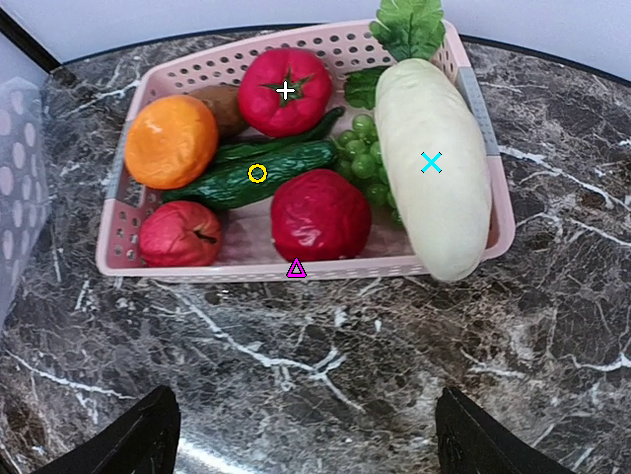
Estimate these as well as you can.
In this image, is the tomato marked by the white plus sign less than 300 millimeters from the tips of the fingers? yes
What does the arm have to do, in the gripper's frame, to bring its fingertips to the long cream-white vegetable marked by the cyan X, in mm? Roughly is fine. right: 62 millimeters, then up: 52 millimeters, then forward: 97 millimeters
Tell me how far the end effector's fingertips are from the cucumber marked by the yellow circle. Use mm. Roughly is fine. roughly 198 millimeters
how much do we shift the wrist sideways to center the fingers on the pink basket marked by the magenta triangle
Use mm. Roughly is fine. left: 7 millimeters
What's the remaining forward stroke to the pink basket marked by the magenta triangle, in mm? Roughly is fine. roughly 106 millimeters
